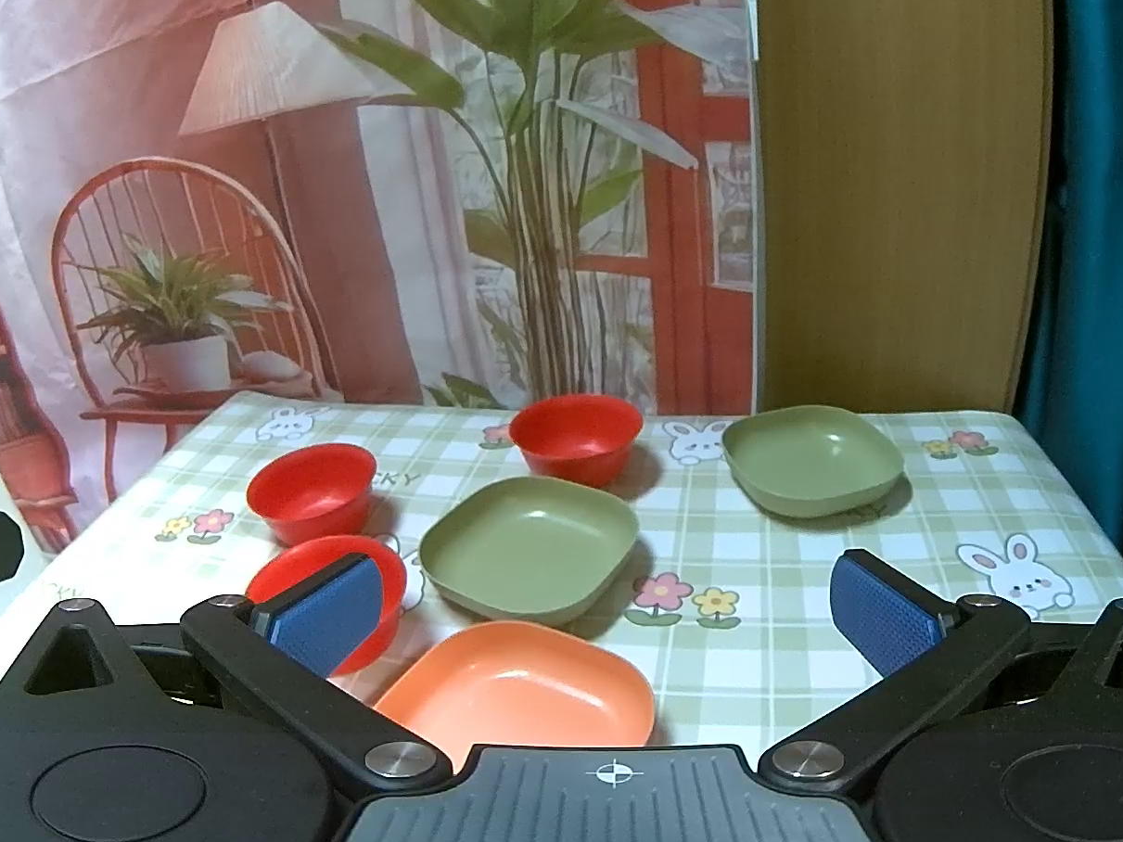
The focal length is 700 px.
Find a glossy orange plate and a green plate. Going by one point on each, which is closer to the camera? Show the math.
Glossy orange plate: pixel (501, 681), depth: about 39.9 cm
Green plate: pixel (527, 547), depth: about 52.4 cm
Depths: 39.9 < 52.4
Answer: glossy orange plate
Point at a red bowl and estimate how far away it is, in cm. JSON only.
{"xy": [553, 426], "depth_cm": 64.5}
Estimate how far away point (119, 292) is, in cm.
74.5
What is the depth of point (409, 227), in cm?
70.6
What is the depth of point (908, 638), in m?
0.095
